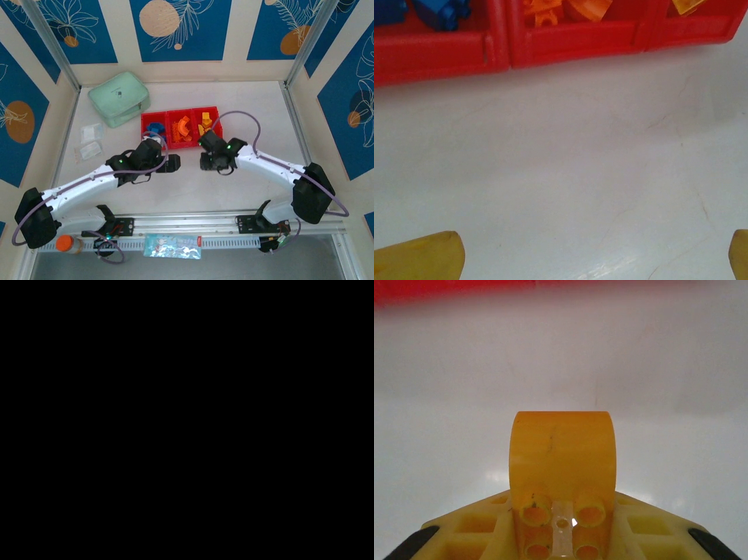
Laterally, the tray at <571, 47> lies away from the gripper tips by 2cm left.
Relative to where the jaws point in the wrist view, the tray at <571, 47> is 5cm up.
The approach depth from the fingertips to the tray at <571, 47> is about 14cm.
